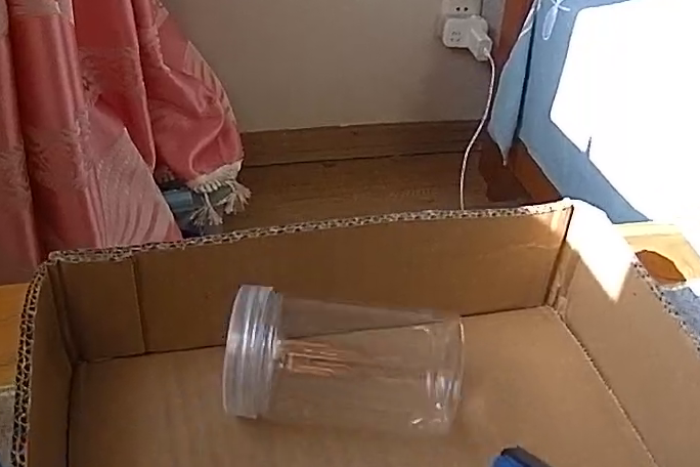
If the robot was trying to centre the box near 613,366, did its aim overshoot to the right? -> No
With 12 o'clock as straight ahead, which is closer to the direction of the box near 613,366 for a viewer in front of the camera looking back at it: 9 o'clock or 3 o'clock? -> 9 o'clock
